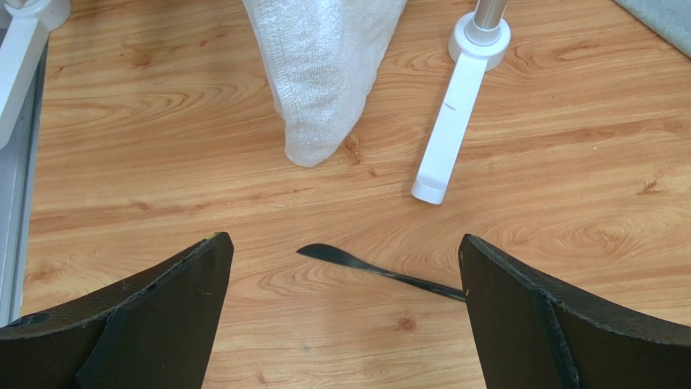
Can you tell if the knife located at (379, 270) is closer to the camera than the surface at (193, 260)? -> No.
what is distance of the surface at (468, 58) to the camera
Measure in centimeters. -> Approx. 40.9 cm.
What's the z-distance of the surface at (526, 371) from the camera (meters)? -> Approx. 0.095 m.
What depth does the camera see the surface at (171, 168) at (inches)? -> Approx. 16.2 in.
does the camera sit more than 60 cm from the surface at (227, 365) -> No.
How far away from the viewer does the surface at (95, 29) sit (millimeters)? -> Approx. 466 mm.
